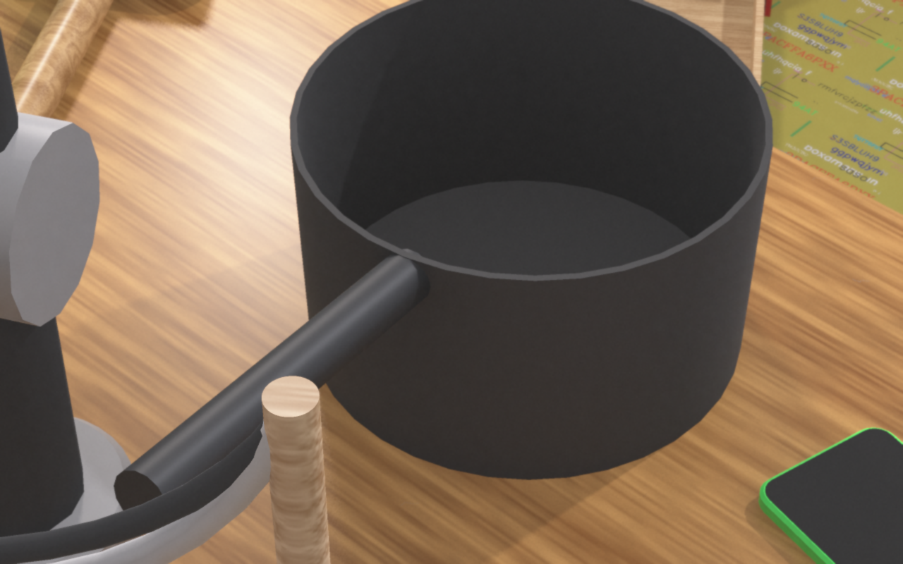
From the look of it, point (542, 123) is 100.2 cm from the camera.
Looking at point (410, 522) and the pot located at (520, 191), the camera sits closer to point (410, 522).
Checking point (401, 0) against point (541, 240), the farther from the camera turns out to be point (401, 0).
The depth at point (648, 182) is 99.9 cm.
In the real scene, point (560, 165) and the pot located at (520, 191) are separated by 2.3 cm, point to point.
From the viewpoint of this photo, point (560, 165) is 101.7 cm away.
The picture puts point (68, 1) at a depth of 110.1 cm.
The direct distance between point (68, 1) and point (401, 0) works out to 17.7 cm.
